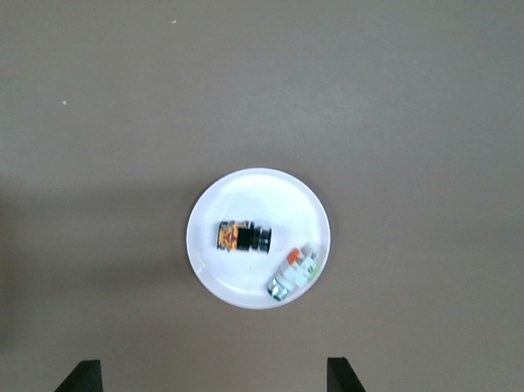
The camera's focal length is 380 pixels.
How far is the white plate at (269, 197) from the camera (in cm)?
49.2
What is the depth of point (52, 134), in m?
0.482
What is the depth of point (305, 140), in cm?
48.5
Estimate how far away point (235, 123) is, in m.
0.481
